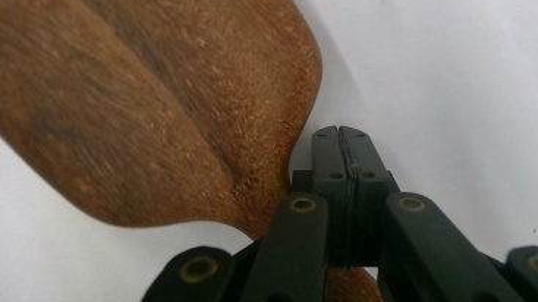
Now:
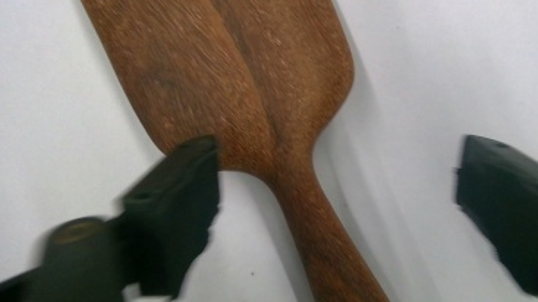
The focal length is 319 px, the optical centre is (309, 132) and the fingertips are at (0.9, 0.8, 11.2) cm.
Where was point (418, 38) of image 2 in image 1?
[409, 13]
